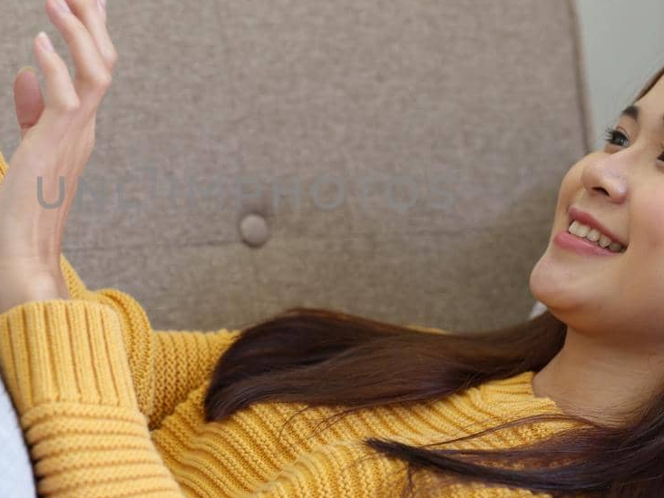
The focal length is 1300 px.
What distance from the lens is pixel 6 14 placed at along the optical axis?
1240mm

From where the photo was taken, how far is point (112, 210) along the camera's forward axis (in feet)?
4.11

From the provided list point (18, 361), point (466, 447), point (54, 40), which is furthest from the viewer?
point (54, 40)

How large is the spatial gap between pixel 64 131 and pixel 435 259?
592 millimetres

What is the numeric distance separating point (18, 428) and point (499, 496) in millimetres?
332

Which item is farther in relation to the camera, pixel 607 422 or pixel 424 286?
pixel 424 286

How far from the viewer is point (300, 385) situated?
1.11 metres

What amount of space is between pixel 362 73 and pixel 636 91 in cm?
65

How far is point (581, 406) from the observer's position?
1.11 m

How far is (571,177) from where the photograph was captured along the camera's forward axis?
115cm

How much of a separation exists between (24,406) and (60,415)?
2 centimetres

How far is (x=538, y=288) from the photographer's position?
3.57 feet

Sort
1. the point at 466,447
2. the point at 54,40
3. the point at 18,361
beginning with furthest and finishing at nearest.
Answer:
the point at 54,40 > the point at 466,447 > the point at 18,361

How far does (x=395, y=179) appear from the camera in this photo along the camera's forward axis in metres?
1.35

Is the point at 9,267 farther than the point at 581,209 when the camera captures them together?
No

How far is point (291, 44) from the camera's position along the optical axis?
4.37 feet

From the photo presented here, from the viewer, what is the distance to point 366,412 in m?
1.09

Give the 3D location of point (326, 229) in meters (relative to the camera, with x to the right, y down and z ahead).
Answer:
(-0.01, -0.02, 1.33)

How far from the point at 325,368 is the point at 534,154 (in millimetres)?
408

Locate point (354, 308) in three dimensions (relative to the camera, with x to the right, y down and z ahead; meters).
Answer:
(0.02, 0.06, 1.35)

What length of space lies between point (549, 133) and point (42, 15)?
1.81ft

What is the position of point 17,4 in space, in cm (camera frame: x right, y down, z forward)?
(-31, -24, 125)
